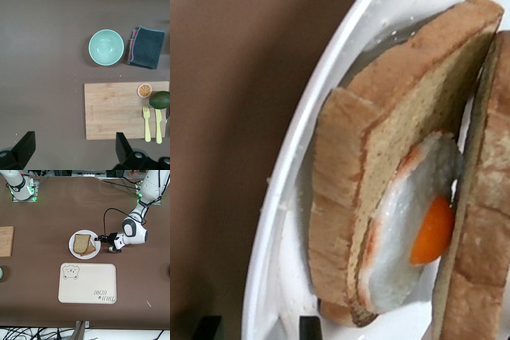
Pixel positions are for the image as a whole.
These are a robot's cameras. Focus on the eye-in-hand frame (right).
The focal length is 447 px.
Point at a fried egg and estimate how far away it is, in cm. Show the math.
Pixel: (423, 226)
Opposite edges: (369, 308), (455, 142)
Span in the image = √((455 - 369)² + (308 - 142)²) = 187 px
Actual span ≈ 7.6 cm
Depth = focal length × actual span / span in the image = 447 × 7.6 / 187 = 18.2 cm
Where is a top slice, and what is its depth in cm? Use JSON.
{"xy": [503, 202], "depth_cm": 14.9}
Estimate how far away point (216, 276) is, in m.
0.151
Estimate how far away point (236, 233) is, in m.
0.152
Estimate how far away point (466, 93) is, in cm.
18.7
